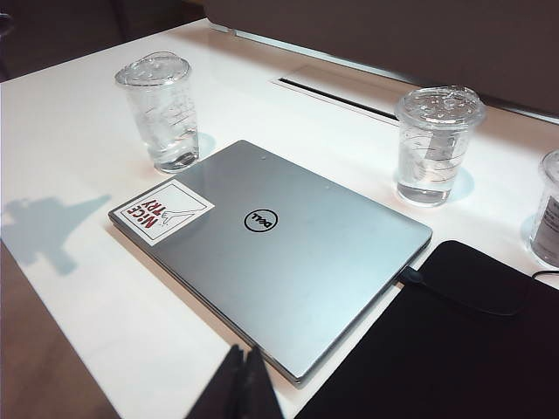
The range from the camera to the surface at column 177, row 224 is 18.7 in.
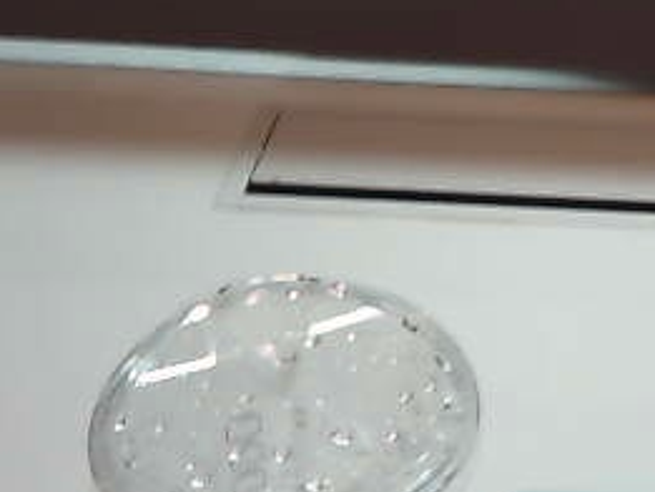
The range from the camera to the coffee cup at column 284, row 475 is 10.6 in.
